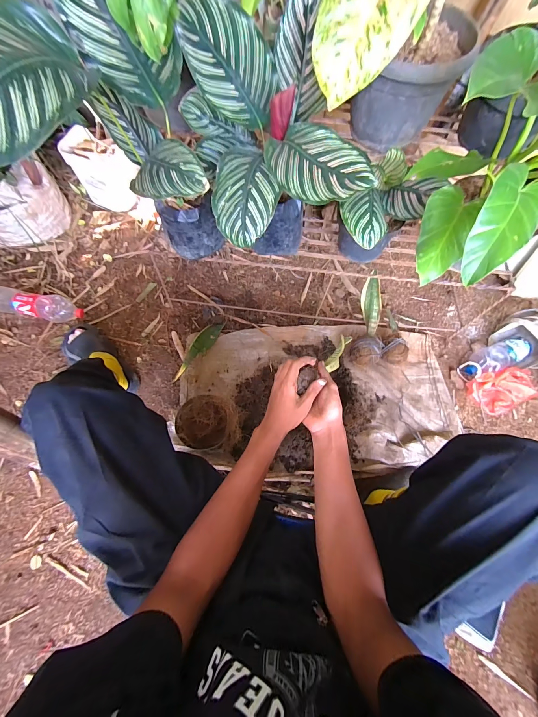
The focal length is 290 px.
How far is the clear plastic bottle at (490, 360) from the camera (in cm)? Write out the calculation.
Opposite edges: (457, 368), (533, 348)
Real size ≈ 26.6 cm
Size in the image = √((533 − 457)² + (368 − 348)²) = 79 px
Distance = focal length × real size ÷ size in the image = 290 × 26.6 ÷ 79 = 97.6 cm
